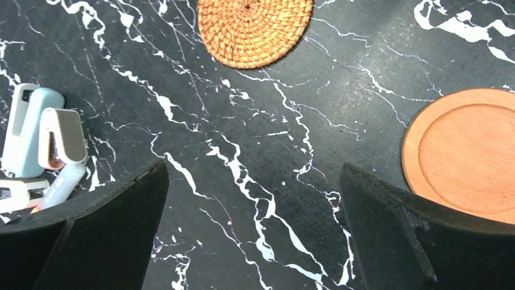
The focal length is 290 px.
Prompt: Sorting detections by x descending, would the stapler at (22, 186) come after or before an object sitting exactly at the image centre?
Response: After

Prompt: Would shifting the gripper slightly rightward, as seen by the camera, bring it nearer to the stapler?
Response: No

